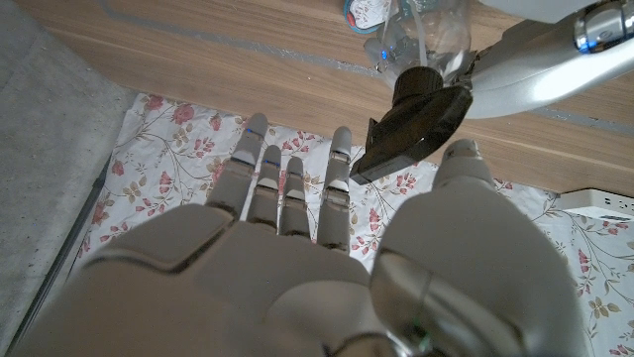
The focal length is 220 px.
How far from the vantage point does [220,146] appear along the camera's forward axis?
0.633 meters

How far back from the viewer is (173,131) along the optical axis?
63.2 cm

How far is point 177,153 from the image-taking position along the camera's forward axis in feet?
2.040

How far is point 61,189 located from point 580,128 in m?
1.143

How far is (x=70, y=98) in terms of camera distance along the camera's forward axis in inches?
21.46

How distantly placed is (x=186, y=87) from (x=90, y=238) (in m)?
0.432

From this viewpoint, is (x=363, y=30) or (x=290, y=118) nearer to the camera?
(x=363, y=30)

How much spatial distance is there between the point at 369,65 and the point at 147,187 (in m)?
0.629

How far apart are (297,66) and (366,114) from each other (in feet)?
0.576

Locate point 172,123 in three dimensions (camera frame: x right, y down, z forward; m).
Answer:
(-0.427, -0.168, 0.636)

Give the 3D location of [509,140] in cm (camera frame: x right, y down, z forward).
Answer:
(39.2, -8.8, 45.7)

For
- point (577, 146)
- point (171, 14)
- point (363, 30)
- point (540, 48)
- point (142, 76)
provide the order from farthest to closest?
1. point (142, 76)
2. point (577, 146)
3. point (171, 14)
4. point (363, 30)
5. point (540, 48)

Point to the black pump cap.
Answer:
(411, 125)

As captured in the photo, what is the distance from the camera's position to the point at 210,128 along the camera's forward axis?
25.20 inches

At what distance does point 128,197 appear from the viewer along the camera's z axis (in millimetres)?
587

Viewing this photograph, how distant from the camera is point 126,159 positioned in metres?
0.604

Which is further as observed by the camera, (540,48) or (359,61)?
(359,61)

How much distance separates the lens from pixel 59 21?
43.4 centimetres
